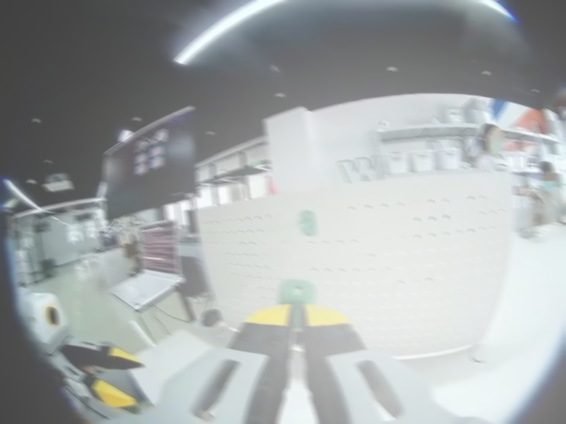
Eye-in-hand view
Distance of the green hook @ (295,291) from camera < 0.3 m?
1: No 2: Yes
2
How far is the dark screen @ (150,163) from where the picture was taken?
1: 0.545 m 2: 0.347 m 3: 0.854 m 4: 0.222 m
1
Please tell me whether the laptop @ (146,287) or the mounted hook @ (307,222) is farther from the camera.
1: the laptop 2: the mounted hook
1
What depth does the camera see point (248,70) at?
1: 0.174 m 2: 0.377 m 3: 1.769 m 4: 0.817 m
3
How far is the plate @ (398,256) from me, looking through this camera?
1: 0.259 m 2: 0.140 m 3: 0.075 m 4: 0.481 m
1
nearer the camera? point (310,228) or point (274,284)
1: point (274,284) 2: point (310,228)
2
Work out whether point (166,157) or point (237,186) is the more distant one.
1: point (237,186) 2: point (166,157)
1
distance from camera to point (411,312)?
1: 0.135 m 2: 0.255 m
2
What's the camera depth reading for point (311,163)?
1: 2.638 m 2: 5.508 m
1
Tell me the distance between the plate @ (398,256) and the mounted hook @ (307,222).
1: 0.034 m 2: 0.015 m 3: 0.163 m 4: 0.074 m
3
